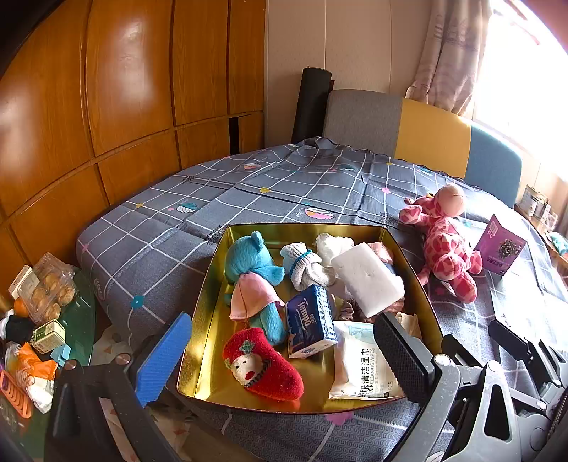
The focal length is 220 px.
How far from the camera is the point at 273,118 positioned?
51.57 inches

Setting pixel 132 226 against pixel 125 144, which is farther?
pixel 125 144

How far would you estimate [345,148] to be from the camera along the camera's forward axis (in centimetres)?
93.1

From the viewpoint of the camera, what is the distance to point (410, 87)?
785 millimetres

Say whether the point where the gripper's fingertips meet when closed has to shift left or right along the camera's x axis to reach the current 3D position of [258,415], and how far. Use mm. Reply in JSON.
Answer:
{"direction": "left", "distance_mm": 24}

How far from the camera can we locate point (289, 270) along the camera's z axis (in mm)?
296

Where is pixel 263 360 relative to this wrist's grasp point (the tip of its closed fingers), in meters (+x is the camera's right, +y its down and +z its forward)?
(-0.018, 0.077, 0.065)

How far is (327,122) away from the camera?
97.0cm

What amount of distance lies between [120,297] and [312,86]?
126.2cm

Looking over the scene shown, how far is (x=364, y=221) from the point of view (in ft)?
1.51

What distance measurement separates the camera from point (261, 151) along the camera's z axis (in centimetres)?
83.4

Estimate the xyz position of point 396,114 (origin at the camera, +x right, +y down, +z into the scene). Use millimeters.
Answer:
(545, -636, 795)

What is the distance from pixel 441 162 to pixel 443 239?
2.595 feet

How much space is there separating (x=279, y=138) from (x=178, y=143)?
773mm

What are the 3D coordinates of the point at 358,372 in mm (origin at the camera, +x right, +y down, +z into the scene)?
(80, 128, 190)

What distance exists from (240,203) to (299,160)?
0.40 metres

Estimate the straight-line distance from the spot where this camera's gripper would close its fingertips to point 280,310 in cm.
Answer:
12.7

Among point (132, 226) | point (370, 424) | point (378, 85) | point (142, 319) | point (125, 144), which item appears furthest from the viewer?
point (378, 85)

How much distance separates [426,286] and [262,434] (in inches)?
13.34

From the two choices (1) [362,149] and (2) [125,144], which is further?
(1) [362,149]

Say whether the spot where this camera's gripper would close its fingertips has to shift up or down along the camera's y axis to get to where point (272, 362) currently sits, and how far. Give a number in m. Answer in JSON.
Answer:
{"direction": "down", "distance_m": 0.075}

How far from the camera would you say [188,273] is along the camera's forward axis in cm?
33.7

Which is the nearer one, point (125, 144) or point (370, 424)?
point (370, 424)

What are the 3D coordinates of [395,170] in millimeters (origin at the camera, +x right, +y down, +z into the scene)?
(426, -291, 702)

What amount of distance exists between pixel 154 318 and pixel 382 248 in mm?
360

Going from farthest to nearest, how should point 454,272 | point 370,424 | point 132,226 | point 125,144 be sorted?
point 125,144, point 132,226, point 454,272, point 370,424

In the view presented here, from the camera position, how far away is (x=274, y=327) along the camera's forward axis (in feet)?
0.75
